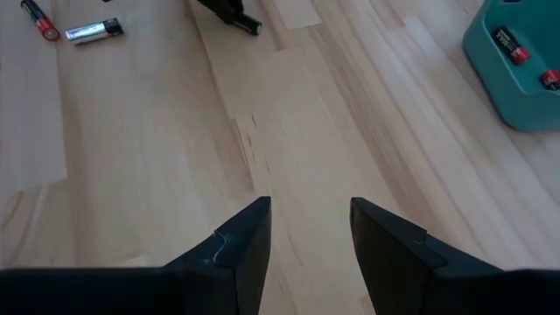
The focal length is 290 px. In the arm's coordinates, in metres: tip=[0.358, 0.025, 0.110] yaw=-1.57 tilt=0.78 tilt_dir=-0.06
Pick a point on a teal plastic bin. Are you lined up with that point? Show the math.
Teal plastic bin: at (526, 103)
Where the gripper would land if it went straight down: (287, 247)
Offset right in the picture ~ 0.217 m
Offset up in the picture ~ 0.123 m
Picture right, in the arm's axes = (cos(yaw), sin(yaw)) = (cos(-1.57), sin(-1.57)) = (0.001, -1.000)
Picture up, in the arm's axes = (-sin(yaw), cos(yaw)) = (1.000, 0.001)
Move = offset right * picture right + offset up * picture up = 0.217 * (0.001, -1.000) + 0.123 * (1.000, 0.001) = (0.123, -0.217) m
Goal = tip + move = (0.358, 0.025) + (0.123, -0.217) = (0.481, -0.192) m
Distance to move = sqrt(0.123**2 + (-0.217)**2) = 0.249 m
Lined up (within 0.02 m)? 0.249 >= 0.02, so no
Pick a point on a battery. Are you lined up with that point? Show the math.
Battery: at (98, 31)
Where the gripper would land if it went straight down: (287, 247)
Offset right in the picture ~ -0.188 m
Offset up in the picture ~ 0.201 m
Picture right, in the arm's axes = (cos(yaw), sin(yaw)) = (cos(-1.57), sin(-1.57)) = (0.001, -1.000)
Picture up, in the arm's axes = (-sin(yaw), cos(yaw)) = (1.000, 0.001)
Move = offset right * picture right + offset up * picture up = -0.188 * (0.001, -1.000) + 0.201 * (1.000, 0.001) = (0.201, 0.188) m
Goal = tip + move = (0.358, 0.025) + (0.201, 0.188) = (0.559, 0.213) m
Distance to move = sqrt(0.201**2 + 0.188**2) = 0.275 m
Lined up (within 0.02 m)? 0.275 >= 0.02, so no
